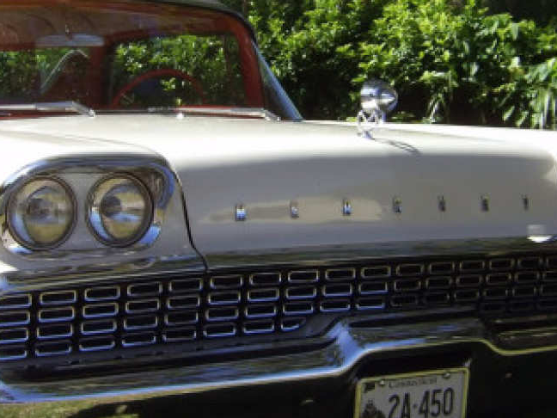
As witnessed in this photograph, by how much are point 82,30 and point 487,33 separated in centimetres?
501

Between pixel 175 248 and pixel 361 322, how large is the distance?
1.64 feet

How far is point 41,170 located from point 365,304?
0.88 m

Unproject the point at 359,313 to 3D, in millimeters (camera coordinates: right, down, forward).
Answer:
(193, 250, 2379)

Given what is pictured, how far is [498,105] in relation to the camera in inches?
301

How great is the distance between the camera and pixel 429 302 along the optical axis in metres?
2.51

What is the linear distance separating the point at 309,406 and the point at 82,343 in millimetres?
530

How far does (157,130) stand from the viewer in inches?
105

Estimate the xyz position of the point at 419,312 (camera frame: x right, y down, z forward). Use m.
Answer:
(0.34, 0.25, 2.43)

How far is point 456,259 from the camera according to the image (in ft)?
8.19

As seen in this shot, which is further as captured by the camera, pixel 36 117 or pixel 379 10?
pixel 379 10

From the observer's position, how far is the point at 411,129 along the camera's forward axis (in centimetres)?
328

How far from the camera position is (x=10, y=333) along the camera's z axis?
199 centimetres

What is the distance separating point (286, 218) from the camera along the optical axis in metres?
2.28

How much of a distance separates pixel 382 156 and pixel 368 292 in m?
0.34

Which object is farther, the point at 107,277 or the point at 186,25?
the point at 186,25

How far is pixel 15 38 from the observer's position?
325 cm

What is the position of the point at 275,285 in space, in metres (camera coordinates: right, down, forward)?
(-0.01, 0.17, 2.25)

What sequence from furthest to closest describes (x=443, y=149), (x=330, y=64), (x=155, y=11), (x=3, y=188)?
(x=330, y=64)
(x=155, y=11)
(x=443, y=149)
(x=3, y=188)

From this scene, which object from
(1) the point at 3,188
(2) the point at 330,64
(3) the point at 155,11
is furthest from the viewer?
(2) the point at 330,64

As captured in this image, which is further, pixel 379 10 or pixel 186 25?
pixel 379 10

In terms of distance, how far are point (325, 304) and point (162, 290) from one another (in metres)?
0.44

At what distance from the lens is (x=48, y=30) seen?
3.32 meters
